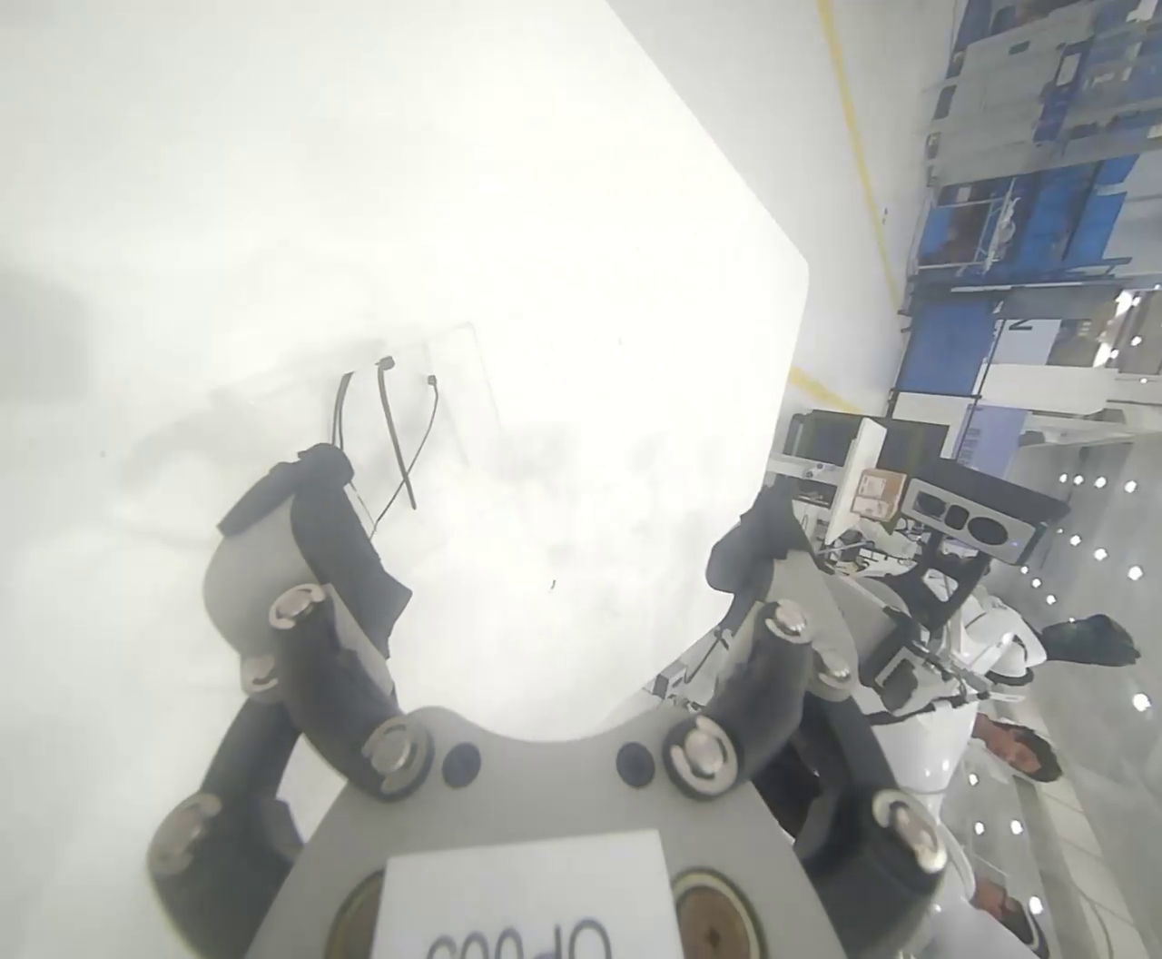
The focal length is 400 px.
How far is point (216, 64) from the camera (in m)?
0.139
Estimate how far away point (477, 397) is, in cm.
24.5
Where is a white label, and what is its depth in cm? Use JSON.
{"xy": [591, 897], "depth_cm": 4.4}
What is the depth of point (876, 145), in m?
2.789
